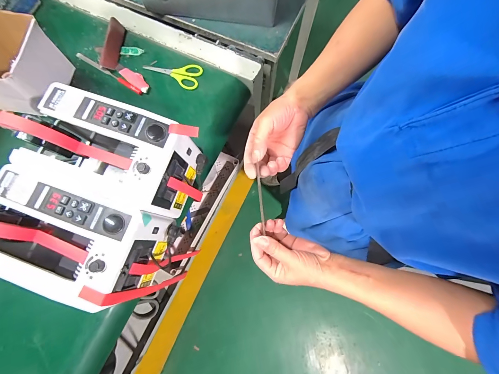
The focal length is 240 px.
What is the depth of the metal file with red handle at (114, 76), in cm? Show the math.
Endpoints: (76, 54), (142, 93)
Actual size ~ 16.7 cm
Size in the image = sqrt((142 - 76)**2 + (93 - 54)**2) = 77 px
Distance from the camera = focal length * actual size / size in the image = 240 * 16.7 / 77 = 52.1 cm
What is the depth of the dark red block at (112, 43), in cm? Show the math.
Endpoints: (118, 20), (106, 68)
Actual size ~ 10.9 cm
Size in the image = sqrt((118 - 106)**2 + (68 - 20)**2) = 49 px
Distance from the camera = focal length * actual size / size in the image = 240 * 10.9 / 49 = 53.4 cm
